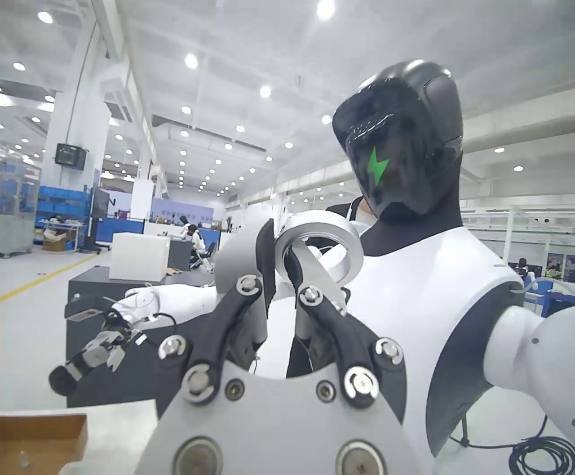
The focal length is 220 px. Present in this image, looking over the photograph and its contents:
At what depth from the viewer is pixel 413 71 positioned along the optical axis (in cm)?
25.9

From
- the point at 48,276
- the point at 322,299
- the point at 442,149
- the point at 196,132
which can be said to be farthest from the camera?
the point at 196,132

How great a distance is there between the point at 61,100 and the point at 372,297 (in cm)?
698.0

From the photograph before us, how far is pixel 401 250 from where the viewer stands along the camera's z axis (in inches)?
12.05

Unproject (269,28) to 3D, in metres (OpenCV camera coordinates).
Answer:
(-0.211, -4.076, 3.908)

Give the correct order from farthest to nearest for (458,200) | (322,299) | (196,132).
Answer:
(196,132) → (458,200) → (322,299)

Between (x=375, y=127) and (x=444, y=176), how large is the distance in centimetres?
12.4

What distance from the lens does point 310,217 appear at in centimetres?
11.8

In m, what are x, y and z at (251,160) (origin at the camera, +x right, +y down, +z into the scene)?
(-1.118, -3.166, 8.454)

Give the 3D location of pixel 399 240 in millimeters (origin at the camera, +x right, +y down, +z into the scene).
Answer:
(186, 0, 332)

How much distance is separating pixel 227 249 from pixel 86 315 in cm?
49.7

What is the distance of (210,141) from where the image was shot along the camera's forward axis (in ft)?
25.30

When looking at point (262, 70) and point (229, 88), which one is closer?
point (262, 70)

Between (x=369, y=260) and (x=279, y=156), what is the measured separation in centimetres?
867.3

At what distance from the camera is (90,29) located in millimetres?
3928

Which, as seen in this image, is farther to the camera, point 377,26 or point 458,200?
point 377,26

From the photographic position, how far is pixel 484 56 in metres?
3.69

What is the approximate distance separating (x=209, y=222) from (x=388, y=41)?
6940 mm

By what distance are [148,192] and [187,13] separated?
17.417 feet

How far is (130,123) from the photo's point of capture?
6.42 metres

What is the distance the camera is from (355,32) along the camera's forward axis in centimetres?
378.5

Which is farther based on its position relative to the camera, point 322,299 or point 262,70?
point 262,70

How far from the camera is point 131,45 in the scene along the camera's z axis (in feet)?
14.68
